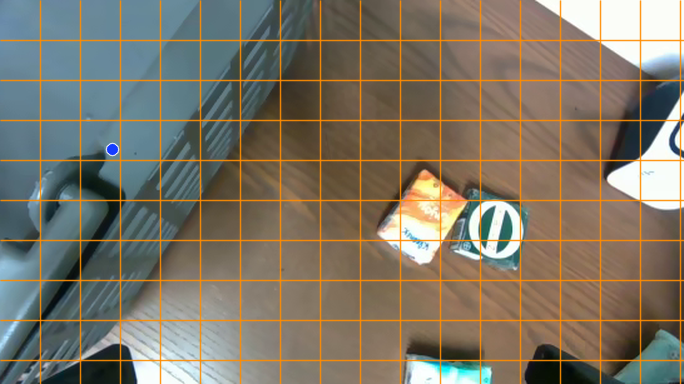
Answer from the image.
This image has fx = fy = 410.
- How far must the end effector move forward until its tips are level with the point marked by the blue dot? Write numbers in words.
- Nine centimetres.
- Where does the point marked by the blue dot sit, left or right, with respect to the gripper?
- Left.
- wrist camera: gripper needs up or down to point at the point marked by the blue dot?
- Up.
